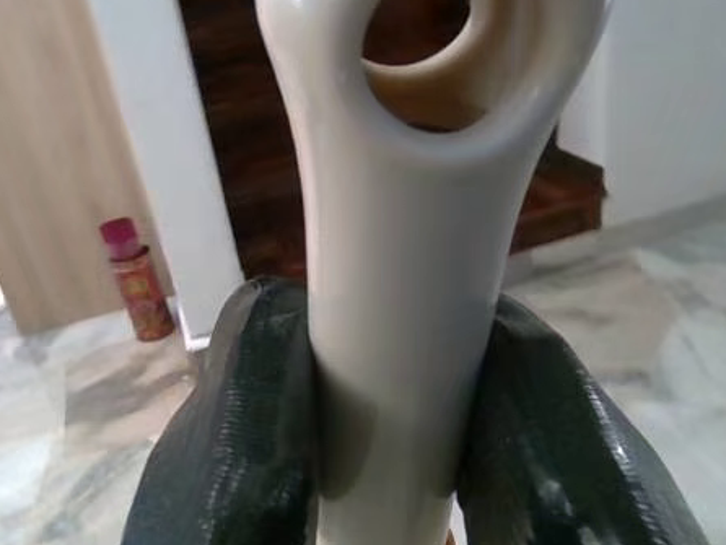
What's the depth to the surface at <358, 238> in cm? ~6.4 centimeters
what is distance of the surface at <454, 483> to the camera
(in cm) ~8.3 centimeters
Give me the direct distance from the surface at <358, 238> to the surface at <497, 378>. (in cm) ~2.1 centimeters
